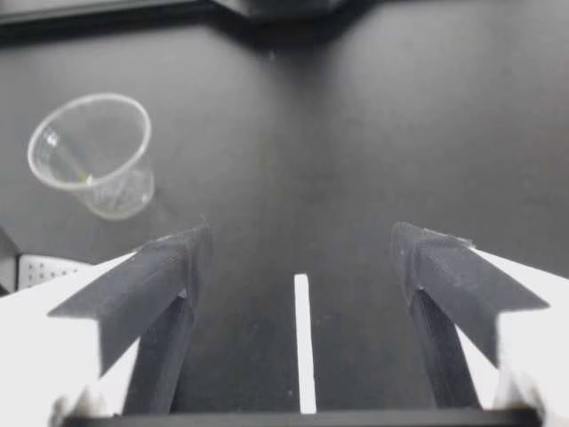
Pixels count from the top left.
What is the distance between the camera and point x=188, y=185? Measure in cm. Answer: Approx. 48.9 cm
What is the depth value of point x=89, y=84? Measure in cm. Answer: Approx. 57.3 cm
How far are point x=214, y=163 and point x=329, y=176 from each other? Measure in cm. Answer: Approx. 10.3 cm
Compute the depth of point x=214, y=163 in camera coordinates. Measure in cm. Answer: Approx. 50.0 cm
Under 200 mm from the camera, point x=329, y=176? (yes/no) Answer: No
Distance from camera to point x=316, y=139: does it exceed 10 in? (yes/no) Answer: Yes
